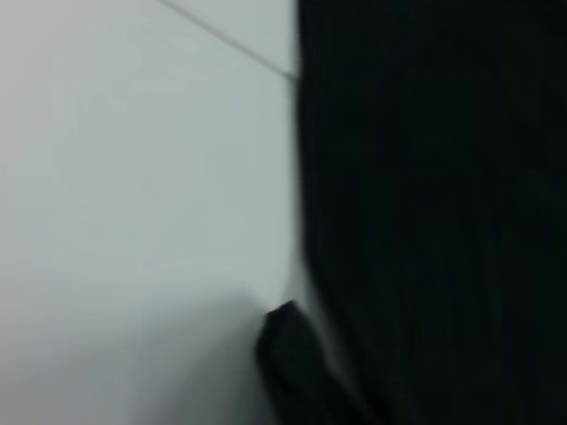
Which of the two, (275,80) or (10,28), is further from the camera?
(275,80)

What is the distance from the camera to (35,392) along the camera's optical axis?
0.741 ft

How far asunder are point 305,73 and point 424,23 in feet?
0.402

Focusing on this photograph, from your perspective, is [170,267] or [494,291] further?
[494,291]

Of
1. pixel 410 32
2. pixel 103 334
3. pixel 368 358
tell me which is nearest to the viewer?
pixel 103 334

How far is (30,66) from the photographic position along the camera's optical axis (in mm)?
283

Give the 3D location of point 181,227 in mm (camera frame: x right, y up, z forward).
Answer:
(-35, -5, 291)

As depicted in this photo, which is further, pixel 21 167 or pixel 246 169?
pixel 246 169

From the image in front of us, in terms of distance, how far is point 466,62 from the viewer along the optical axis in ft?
1.604

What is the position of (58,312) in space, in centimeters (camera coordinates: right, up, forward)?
(-6.5, -2.9, 24.3)

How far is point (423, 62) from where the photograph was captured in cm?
45.6

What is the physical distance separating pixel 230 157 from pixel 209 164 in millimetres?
12

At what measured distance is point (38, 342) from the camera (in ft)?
0.767

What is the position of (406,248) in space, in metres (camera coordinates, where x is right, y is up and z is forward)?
(0.052, -0.016, 0.366)

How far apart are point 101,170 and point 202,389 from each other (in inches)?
3.13

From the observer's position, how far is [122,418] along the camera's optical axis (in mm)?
239

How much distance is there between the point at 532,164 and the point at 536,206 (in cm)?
3.3

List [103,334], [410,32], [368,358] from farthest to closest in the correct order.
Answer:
[410,32] → [368,358] → [103,334]

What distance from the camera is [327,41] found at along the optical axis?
0.410 meters

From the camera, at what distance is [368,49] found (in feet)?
1.405

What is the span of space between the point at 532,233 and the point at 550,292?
0.033 metres

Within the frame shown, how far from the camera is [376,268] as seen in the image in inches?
13.64

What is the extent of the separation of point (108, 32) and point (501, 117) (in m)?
0.248
